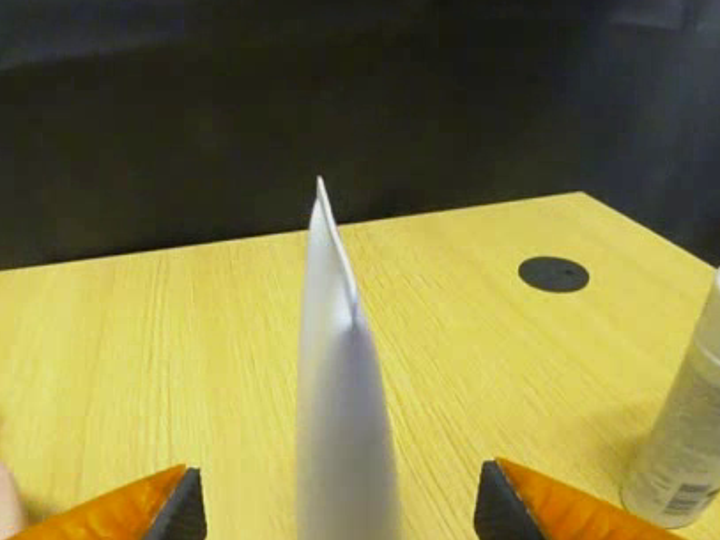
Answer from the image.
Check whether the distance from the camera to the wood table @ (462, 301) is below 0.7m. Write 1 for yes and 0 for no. 1
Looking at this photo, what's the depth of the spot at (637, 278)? 0.384m.
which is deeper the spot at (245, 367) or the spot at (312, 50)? The spot at (312, 50).
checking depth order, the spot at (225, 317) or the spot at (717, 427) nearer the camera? The spot at (717, 427).
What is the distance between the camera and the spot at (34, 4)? 0.293m.
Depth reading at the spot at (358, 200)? 0.456m.
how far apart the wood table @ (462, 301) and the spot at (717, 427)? 0.215m.
